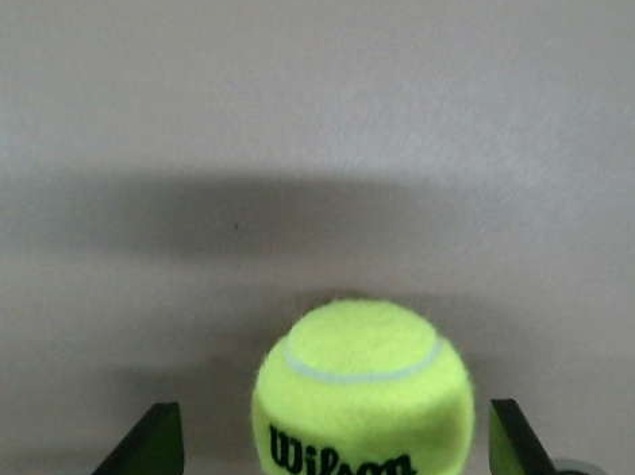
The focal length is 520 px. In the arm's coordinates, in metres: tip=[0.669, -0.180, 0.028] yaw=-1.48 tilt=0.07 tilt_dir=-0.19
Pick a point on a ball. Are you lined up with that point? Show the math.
Ball: pixel (364, 417)
Where the gripper would land: (336, 413)
Gap right in the picture ≈ 0.009 m
Gap up in the picture ≈ 0.010 m
Picture right, in the arm's axes = (cos(yaw), sin(yaw)) = (cos(-1.48), sin(-1.48)) = (0.091, -0.996)
Picture up, in the arm's axes = (-sin(yaw), cos(yaw)) = (0.996, 0.091)
Move = gap right · picture right + gap up · picture up = 0.009 · (0.091, -0.996) + 0.010 · (0.996, 0.091) = (0.011, -0.008) m
Target = tip + move = (0.669, -0.180) + (0.011, -0.008) = (0.680, -0.188) m
Distance to move = √(0.011² + (-0.008)²) = 0.014 m
Lined up (within 0.02 m)? 0.014 < 0.02, so yes
